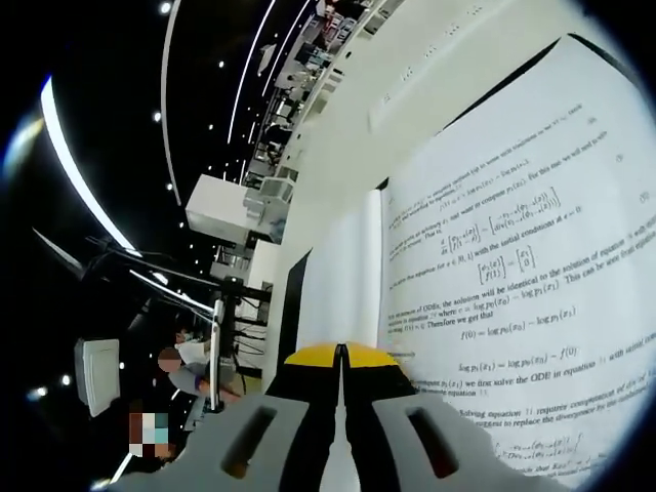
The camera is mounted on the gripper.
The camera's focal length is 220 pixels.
Please tell me the depth of the surface at <358, 258> as seen from the camera. Answer in m. Leave out the unit.
0.157
camera to the surface at <274, 350> distance pls
Answer in m. Leave out the unit.
0.384
The surface at <467, 95> is how far from the camera? Answer in m. Leave out the unit.
0.097
Would the surface at <281, 357> be farther from the viewpoint than the surface at <396, 423>?
yes
